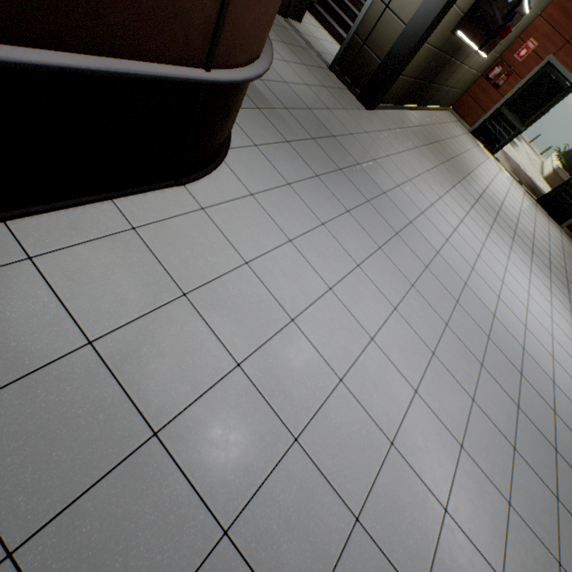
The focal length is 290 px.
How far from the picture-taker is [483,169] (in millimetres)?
7363

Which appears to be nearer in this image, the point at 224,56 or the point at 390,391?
the point at 224,56

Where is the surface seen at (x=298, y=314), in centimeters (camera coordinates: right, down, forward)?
(9, 19, 197)

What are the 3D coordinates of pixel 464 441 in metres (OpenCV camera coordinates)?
(1.34, 1.17, 2.14)

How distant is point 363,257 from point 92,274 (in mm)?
2124

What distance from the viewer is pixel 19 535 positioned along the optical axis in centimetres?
93

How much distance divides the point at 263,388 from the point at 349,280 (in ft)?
4.08

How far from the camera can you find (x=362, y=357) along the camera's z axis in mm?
2059

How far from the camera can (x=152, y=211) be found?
180cm

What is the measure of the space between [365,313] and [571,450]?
8.65 feet

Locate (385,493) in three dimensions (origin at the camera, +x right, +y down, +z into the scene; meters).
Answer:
(0.57, 1.18, 1.63)

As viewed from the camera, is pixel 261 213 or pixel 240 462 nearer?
pixel 240 462

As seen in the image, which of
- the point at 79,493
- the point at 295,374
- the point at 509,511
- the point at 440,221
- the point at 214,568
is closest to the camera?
the point at 79,493

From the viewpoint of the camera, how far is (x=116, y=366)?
1.29 m

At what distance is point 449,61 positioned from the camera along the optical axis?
5758 millimetres

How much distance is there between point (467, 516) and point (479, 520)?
4.3 inches

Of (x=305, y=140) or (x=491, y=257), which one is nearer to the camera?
(x=305, y=140)

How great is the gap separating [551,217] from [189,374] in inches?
460

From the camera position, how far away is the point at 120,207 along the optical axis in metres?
1.70

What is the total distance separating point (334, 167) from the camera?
3.32 m

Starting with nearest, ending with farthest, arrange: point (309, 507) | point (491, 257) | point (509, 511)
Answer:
point (309, 507)
point (509, 511)
point (491, 257)

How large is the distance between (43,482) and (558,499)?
11.6 ft

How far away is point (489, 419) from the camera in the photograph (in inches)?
95.4
